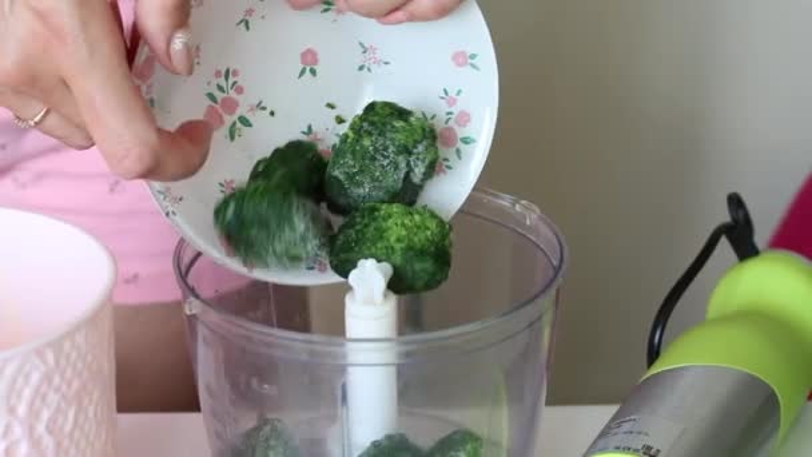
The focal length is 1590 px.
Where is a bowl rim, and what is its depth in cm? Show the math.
Pixel: (405, 338)
Opposite edges: (186, 312), (568, 263)
Apparent size = √((568 - 186)² + (312 - 263)²) = 385 px
Actual size ≈ 15.1 cm
Distance from the camera = focal length × actual size / apparent size = 1590 × 15.1 / 385 = 62.4 cm
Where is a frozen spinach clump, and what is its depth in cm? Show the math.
Pixel: (395, 245)
Opposite edges: (335, 234), (450, 255)
Apparent size = √((450 - 335)² + (255 - 234)²) = 117 px
Actual size ≈ 4.7 cm
Distance from the camera = focal length × actual size / apparent size = 1590 × 4.7 / 117 = 63.9 cm
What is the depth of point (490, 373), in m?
0.64
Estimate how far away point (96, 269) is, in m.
0.62
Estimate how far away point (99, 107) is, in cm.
58.8
